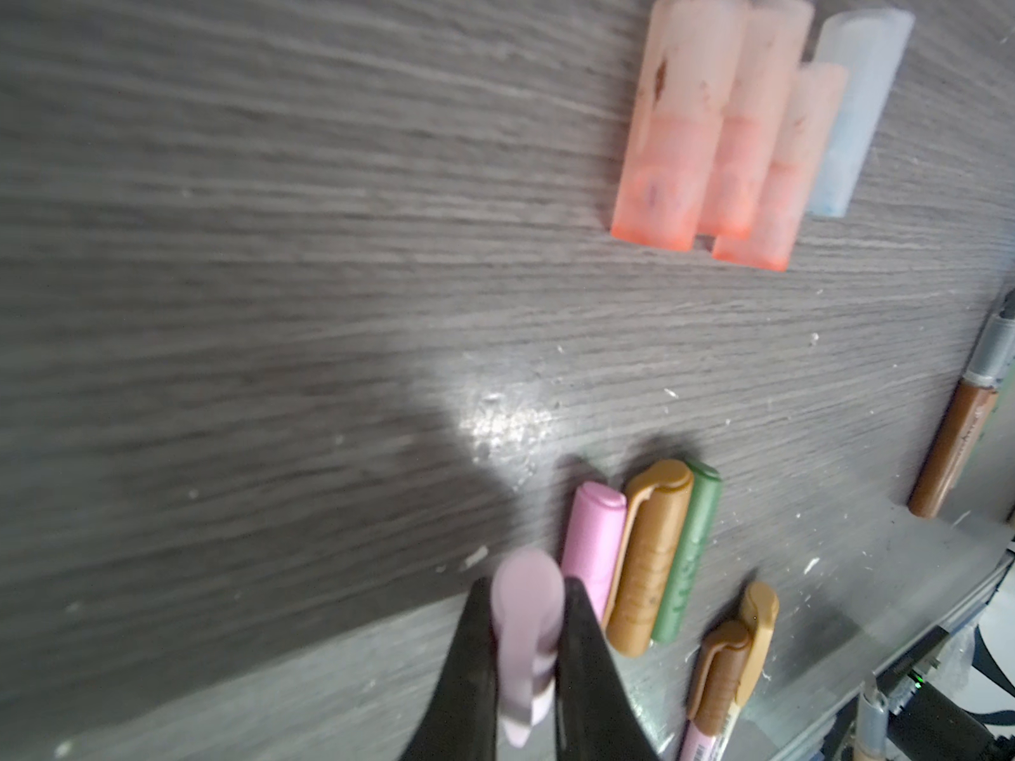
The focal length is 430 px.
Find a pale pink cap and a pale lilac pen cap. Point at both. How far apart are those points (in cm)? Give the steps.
Pale pink cap: pixel (819, 88), depth ≈ 8.0 cm
Pale lilac pen cap: pixel (599, 505), depth ≈ 9.9 cm
Offset across the image ≈ 8.8 cm
Depth offset = 9.9 - 8.0 = 1.9 cm
Total distance = √(offset across the image² + depth offset²) = √(8.8² + 1.9²) = 9.0 cm
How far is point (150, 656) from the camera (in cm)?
7.1
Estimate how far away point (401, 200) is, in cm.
6.5
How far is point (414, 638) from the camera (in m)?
0.099
